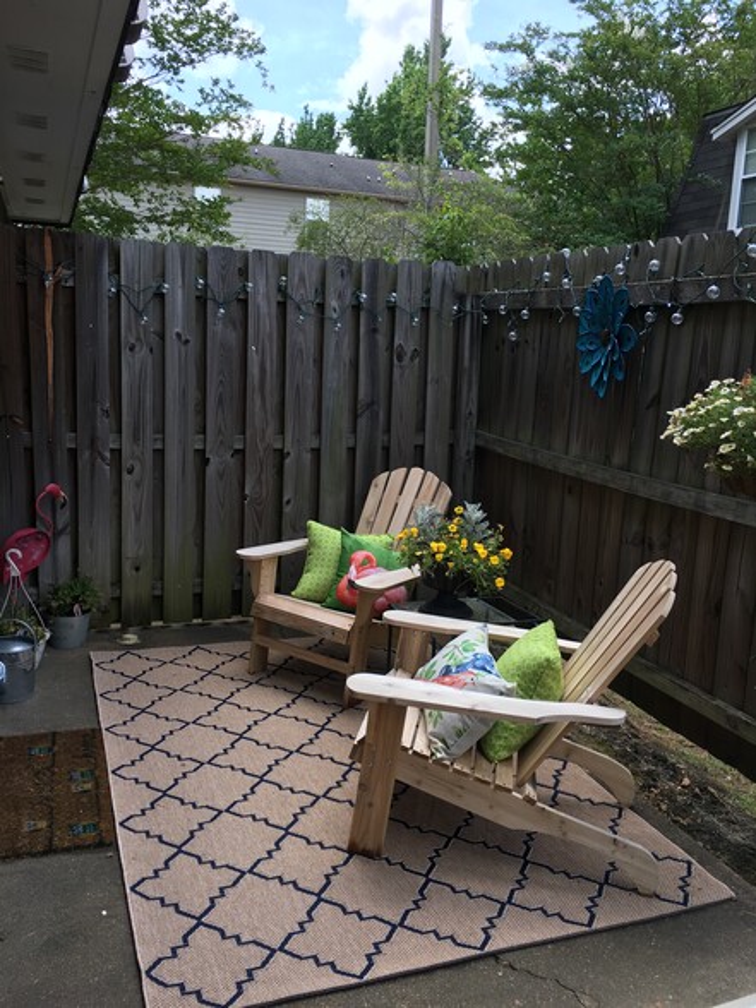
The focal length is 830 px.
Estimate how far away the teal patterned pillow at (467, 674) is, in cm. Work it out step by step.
Edge pixels: (439, 650), (483, 737)
True size ≈ 28.1 cm
Apparent size = sqrt((483 - 439)^2 + (737 - 650)^2) = 97 px
Depth = focal length * true size / apparent size = 830 * 28.1 / 97 = 240.4 cm
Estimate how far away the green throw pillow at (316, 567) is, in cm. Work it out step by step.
Edge pixels: (326, 525), (309, 602)
True size ≈ 35.8 cm
Apparent size = sqrt((326 - 309)^2 + (602 - 525)^2) = 79 px
Depth = focal length * true size / apparent size = 830 * 35.8 / 79 = 376.1 cm
